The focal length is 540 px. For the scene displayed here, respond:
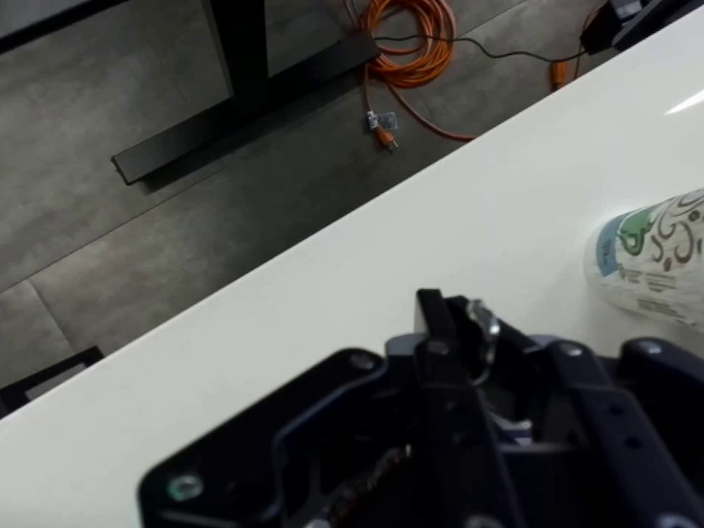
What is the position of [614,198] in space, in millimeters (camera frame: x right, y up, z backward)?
(166, 42, -344)

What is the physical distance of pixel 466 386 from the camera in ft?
0.346

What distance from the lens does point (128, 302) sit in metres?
1.165

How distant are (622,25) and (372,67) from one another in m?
0.521

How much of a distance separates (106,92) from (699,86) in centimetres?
112.8

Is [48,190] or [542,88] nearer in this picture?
[48,190]

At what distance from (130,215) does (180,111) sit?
0.251m

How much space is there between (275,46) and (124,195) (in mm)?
465

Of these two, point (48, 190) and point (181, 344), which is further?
point (48, 190)

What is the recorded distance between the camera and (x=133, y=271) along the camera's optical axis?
116.4cm

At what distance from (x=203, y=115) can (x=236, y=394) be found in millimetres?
913

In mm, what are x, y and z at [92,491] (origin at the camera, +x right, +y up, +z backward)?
(-146, -128, -300)

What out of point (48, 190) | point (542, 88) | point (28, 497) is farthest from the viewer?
point (542, 88)

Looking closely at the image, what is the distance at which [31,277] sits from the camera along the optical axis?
3.739ft

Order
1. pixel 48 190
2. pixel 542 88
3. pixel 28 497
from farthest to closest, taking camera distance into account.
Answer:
1. pixel 542 88
2. pixel 48 190
3. pixel 28 497

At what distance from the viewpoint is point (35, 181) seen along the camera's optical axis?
44.75 inches

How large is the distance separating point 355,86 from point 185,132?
0.389 metres

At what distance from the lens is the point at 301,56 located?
1.201m

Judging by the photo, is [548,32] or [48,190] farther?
[548,32]

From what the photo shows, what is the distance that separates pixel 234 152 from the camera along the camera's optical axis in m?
1.184

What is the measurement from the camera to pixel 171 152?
3.594ft

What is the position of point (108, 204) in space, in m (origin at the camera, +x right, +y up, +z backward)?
(-0.525, 0.127, -1.155)

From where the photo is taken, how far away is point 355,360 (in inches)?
4.72
